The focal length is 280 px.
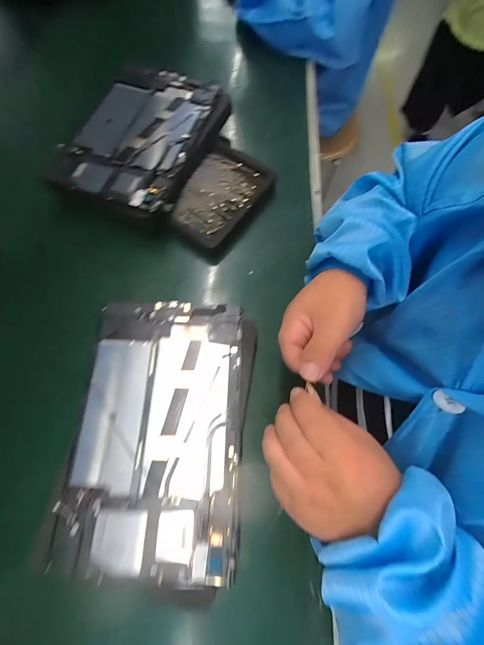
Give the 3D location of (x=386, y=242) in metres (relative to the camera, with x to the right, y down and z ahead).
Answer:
(0.116, -0.064, 0.224)

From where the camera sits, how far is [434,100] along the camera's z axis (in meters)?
1.302

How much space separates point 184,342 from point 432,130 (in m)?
1.824

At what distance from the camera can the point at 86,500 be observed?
0.783ft

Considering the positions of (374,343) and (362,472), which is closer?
(362,472)

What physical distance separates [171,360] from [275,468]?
145 mm

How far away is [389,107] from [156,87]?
1.325m

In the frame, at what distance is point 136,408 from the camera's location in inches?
10.62

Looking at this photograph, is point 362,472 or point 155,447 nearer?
point 362,472

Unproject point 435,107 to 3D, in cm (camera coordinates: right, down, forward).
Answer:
(90.9, -101.4, 132.1)

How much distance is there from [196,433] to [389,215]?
0.264 m

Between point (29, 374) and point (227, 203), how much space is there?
1.368 feet

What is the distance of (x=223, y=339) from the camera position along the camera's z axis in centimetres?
29.4

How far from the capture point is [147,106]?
1.276ft

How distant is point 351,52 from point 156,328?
66.8 centimetres

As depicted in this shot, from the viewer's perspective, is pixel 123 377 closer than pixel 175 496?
No

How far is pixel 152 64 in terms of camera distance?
0.653 m

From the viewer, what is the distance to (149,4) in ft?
1.409

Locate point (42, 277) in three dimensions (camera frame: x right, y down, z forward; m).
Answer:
(-0.286, -0.064, 0.401)

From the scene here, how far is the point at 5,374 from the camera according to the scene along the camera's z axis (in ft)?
1.437

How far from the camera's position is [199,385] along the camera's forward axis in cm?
28.0

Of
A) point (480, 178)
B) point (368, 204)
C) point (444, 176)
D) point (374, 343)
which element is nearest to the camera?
point (480, 178)

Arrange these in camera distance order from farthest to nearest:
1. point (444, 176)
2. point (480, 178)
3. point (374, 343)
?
point (374, 343) > point (444, 176) > point (480, 178)
